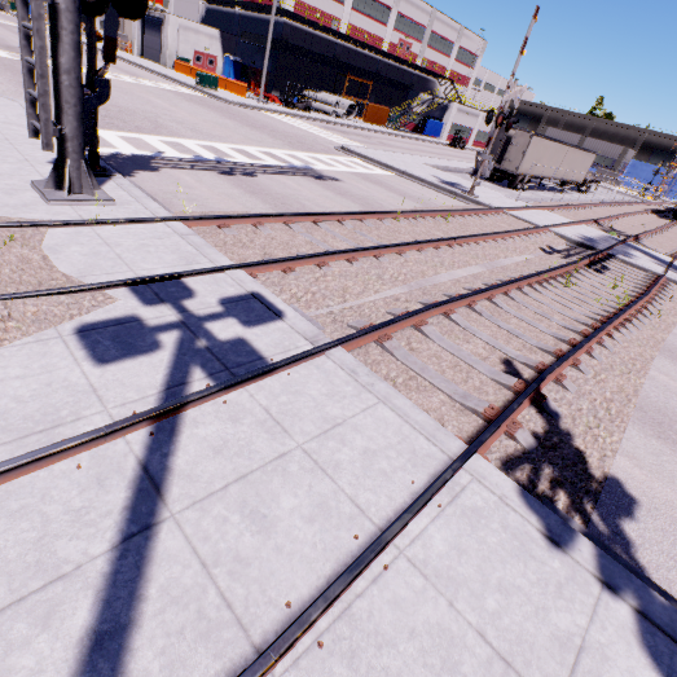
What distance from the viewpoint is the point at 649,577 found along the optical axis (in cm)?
405

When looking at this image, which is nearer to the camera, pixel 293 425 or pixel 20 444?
pixel 20 444

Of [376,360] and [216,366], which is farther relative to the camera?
[376,360]

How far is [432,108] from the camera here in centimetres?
5642

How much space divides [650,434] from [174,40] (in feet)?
172

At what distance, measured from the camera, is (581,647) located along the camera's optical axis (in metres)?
3.14

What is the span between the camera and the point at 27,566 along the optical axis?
2.63m

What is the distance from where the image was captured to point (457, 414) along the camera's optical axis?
5291mm

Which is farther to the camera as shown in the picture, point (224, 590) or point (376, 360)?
point (376, 360)

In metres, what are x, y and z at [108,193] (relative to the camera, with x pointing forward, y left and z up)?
(8.09, 4.63, 2.93)

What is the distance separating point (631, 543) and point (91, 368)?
5.76m

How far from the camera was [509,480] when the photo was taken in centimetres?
430

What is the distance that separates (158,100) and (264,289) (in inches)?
889

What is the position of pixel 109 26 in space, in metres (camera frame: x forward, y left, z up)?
(7.68, 4.49, 6.13)

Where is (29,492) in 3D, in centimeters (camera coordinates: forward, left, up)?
(299, 219, -108)

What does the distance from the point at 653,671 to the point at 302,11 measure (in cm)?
4858

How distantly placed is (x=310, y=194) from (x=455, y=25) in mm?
62916

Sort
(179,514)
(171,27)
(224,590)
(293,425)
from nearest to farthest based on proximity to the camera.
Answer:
(224,590), (179,514), (293,425), (171,27)

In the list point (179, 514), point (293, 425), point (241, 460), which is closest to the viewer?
point (179, 514)

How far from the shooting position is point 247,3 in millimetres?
38865

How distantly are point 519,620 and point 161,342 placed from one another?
4195 mm

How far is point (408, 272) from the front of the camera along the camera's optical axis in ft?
30.5

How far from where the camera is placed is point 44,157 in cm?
894
